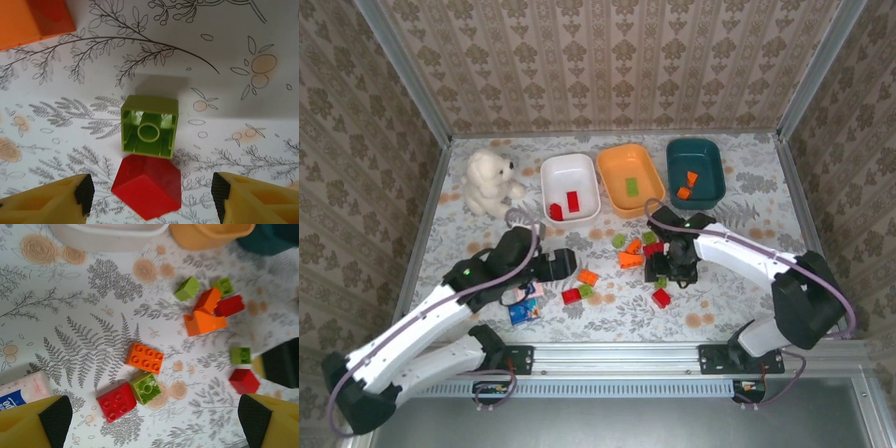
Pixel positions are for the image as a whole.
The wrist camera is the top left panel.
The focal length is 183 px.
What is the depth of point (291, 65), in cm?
10.0
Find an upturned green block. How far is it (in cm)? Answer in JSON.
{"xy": [149, 125], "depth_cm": 11.3}
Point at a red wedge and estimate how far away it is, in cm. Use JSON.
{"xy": [148, 186], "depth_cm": 11.5}
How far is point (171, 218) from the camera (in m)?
0.178
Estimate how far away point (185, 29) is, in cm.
9.9
